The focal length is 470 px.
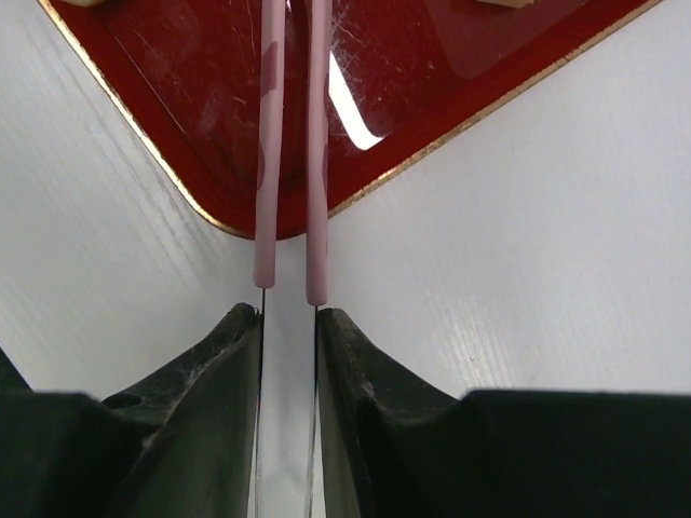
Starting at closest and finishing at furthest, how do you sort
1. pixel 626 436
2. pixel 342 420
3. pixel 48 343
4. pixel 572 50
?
pixel 626 436, pixel 342 420, pixel 572 50, pixel 48 343

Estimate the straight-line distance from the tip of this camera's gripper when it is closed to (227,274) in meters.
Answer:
0.038

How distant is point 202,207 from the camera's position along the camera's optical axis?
0.143 m

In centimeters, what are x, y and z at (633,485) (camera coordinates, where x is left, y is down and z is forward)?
(-1.9, 1.5, 3.2)

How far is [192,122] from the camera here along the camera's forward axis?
152mm

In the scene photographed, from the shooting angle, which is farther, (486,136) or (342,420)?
(486,136)

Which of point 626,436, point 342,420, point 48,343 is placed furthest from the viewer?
point 48,343

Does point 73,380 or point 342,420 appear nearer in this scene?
point 342,420

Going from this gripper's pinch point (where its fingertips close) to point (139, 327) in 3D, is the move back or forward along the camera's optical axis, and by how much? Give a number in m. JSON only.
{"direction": "forward", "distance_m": 0.026}

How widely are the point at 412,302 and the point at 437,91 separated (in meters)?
0.079

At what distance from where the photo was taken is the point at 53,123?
14.7cm

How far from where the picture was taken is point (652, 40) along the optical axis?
0.557 feet

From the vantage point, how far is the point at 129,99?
13.3 centimetres

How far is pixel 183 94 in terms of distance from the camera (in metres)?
0.149

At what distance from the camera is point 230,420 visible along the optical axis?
82mm

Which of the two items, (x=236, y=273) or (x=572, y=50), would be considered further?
(x=236, y=273)

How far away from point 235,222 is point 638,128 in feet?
0.487

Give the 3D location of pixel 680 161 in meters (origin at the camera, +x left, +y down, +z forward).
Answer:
(-0.123, -0.036, 0.185)

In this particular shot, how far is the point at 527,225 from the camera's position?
184 mm

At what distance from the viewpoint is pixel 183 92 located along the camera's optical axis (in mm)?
149

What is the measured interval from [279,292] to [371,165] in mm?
60

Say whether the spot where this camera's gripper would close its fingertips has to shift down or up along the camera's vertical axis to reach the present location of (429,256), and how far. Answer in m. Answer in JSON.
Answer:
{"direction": "up", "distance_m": 0.019}

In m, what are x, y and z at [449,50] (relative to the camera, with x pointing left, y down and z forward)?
(-0.034, -0.069, 0.157)

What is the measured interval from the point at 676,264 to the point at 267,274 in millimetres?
165

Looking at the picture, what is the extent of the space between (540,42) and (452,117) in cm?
3.8

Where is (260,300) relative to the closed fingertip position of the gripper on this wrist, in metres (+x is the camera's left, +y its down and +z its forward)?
(0.015, -0.002, 0.030)

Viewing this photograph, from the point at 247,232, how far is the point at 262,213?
1.2 centimetres
